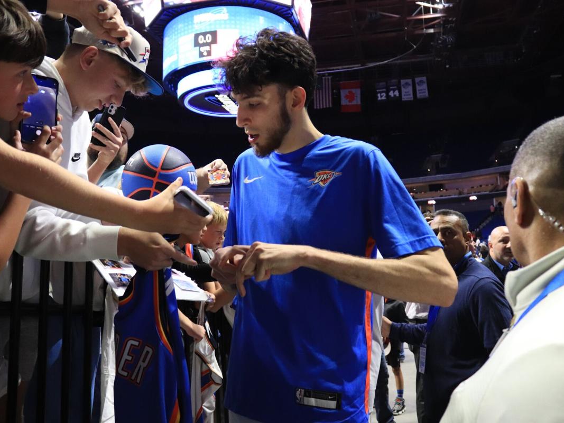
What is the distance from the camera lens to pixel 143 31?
17835 millimetres

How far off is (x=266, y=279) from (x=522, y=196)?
2.52 feet

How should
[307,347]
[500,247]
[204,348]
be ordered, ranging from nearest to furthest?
1. [307,347]
2. [204,348]
3. [500,247]

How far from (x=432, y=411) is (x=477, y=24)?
688 inches

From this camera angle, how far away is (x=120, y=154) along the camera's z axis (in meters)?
3.58

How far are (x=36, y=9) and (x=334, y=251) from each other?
1.48m

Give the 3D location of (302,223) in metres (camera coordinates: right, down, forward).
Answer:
(0.07, 0.04, 1.79)

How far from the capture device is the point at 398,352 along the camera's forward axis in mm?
6730

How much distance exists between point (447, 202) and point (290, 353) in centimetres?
2491

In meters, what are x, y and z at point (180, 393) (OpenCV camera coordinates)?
(-0.39, 0.69, 1.96)

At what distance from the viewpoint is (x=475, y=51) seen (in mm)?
19965

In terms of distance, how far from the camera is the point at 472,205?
2499 centimetres

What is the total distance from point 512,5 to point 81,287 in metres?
18.1

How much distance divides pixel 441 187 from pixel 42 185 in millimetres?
26503

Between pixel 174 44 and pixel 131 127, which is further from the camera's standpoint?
pixel 174 44

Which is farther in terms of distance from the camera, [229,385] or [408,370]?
[408,370]

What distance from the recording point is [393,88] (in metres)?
21.7

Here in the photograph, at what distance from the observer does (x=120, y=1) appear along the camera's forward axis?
13.6 metres

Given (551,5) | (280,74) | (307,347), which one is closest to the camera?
(307,347)

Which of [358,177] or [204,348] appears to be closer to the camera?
[358,177]

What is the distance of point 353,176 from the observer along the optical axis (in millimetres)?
1793

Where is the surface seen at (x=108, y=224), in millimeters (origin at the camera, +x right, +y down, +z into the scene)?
(-704, 52, 2084)

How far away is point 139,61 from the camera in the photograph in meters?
2.61
